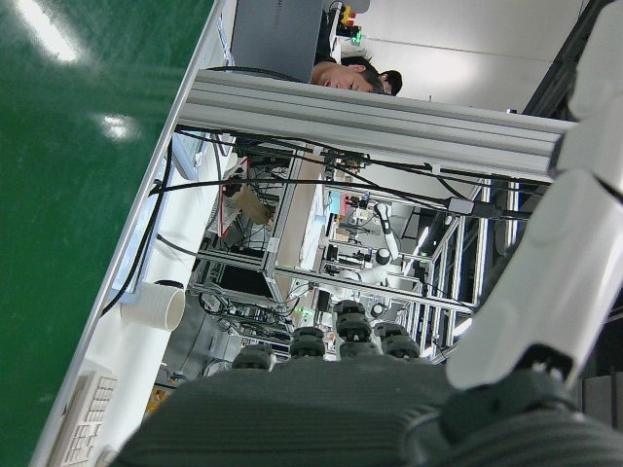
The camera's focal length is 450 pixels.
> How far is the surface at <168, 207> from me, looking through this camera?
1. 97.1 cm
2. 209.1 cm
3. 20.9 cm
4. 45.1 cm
1
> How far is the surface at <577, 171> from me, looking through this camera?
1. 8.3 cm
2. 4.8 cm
1
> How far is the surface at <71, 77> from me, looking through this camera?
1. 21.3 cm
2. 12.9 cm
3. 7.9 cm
1
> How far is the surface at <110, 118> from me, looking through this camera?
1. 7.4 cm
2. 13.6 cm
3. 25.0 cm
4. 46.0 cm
3
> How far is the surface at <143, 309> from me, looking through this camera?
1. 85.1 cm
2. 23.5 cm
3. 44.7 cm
1
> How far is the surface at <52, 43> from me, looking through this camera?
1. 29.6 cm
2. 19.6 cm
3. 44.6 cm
2
